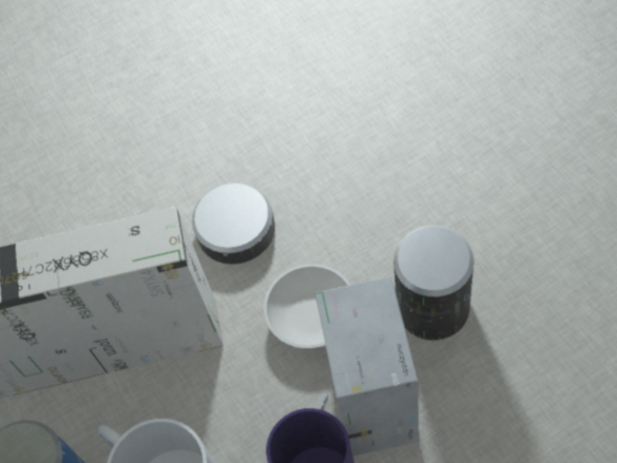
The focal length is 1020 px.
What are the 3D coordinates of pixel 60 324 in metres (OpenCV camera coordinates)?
(-0.223, 0.083, 0.920)

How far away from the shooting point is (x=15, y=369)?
3.212ft

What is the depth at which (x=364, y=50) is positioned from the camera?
1.20 metres

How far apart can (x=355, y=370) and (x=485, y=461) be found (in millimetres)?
198

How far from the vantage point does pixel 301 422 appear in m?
0.90

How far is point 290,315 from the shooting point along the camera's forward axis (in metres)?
1.03

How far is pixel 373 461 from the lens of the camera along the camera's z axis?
3.138 ft

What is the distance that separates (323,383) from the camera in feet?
3.28

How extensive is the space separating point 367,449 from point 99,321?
10.84 inches

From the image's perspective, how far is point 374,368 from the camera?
83.1cm

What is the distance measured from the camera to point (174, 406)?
3.295 feet

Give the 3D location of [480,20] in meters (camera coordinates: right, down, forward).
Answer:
(0.205, -0.251, 1.204)

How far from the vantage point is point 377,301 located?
86.0 cm

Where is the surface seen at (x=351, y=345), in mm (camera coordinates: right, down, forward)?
(36, 95, 843)

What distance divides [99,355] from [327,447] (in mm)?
238
